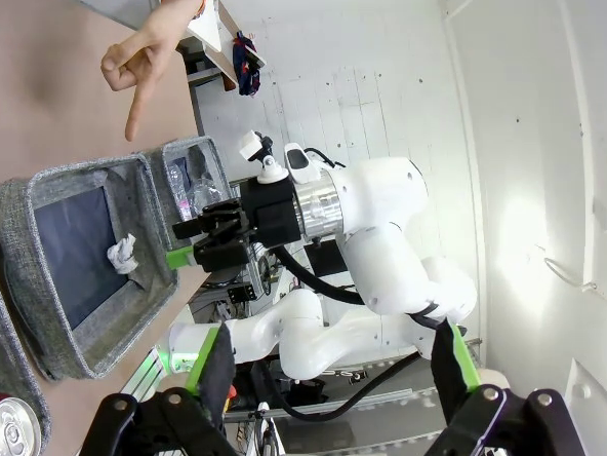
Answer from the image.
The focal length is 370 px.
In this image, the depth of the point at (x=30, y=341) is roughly 0.31 m.
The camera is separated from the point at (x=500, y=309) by 3.08 m.
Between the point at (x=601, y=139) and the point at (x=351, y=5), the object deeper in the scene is the point at (x=351, y=5).
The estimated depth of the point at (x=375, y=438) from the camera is 2.96 m.
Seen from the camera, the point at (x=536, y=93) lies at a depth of 1.95 m.
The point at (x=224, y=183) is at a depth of 0.90 m.
